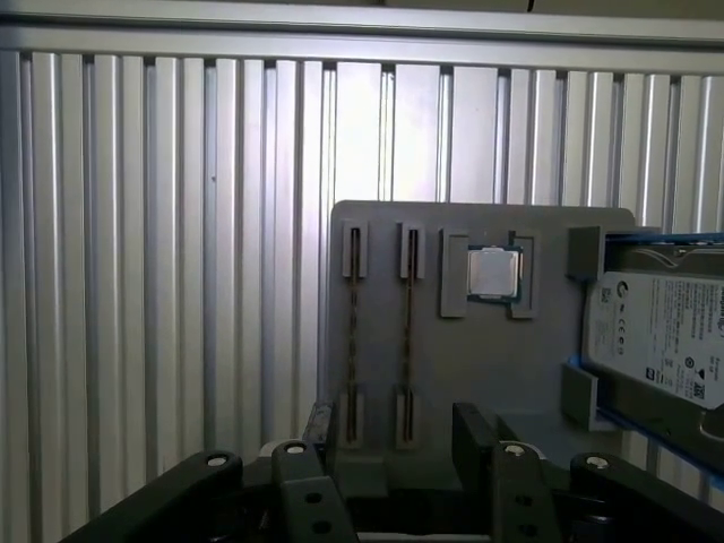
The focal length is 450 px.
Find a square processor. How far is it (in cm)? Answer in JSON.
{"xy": [494, 275], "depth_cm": 29.1}
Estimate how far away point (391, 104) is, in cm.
30.0
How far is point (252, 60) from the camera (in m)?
0.295
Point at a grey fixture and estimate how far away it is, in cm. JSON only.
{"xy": [543, 375], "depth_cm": 30.4}
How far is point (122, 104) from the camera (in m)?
0.294
